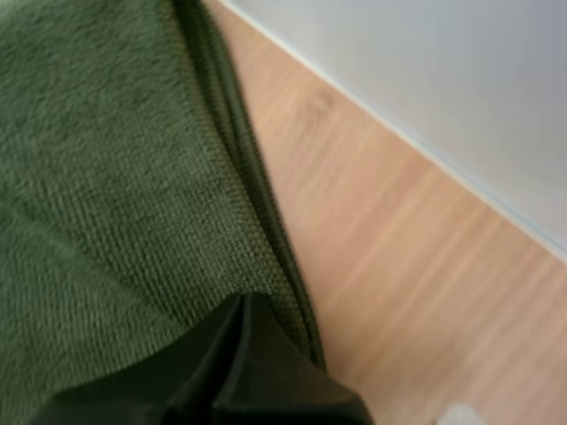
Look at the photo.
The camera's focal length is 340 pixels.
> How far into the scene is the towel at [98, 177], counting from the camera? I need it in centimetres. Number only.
12.8
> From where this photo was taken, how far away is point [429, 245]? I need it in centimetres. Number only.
12.1
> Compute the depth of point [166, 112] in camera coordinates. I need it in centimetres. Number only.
13.4
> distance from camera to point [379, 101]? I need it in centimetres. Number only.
13.1
